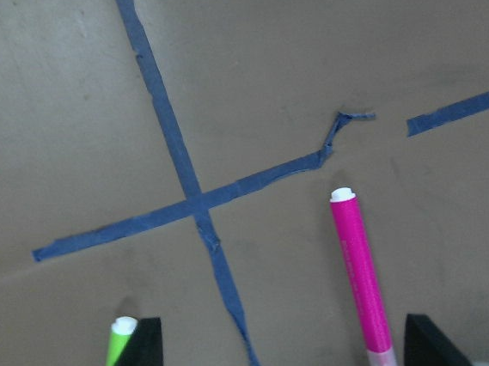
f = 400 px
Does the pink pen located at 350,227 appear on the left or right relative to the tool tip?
right
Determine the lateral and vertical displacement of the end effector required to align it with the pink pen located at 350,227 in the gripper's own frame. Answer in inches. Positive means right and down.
1.8, -1.0
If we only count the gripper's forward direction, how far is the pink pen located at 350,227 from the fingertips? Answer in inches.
2.9
